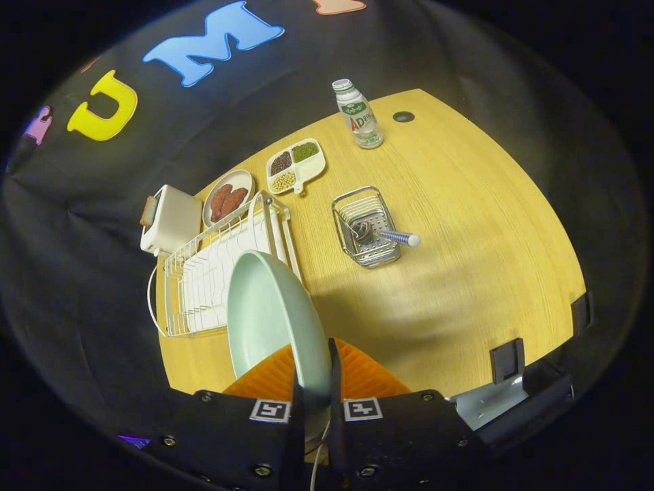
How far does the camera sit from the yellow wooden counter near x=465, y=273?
29.5 centimeters
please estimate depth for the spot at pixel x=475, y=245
30.3 centimeters
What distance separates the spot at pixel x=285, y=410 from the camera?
5.8 centimeters
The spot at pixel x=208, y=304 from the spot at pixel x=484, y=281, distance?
59.1 centimeters
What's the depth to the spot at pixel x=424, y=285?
31.7 centimeters
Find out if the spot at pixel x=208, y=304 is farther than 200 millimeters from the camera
Yes
